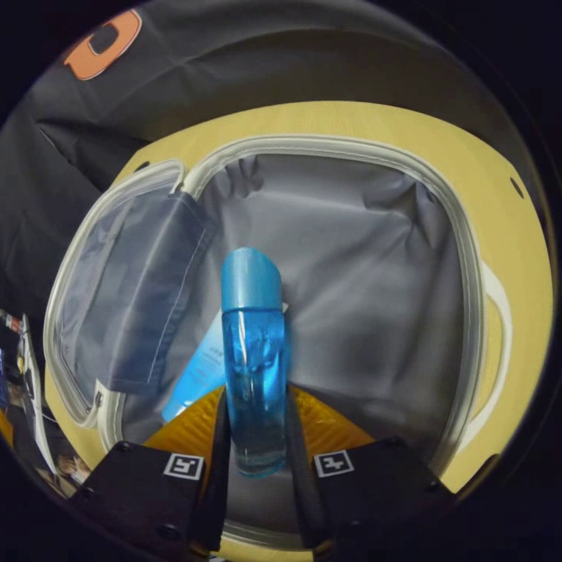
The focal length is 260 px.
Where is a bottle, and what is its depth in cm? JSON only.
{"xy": [264, 426], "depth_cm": 12.0}
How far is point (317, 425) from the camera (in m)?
0.10
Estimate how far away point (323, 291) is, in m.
0.18
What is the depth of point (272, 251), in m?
0.21
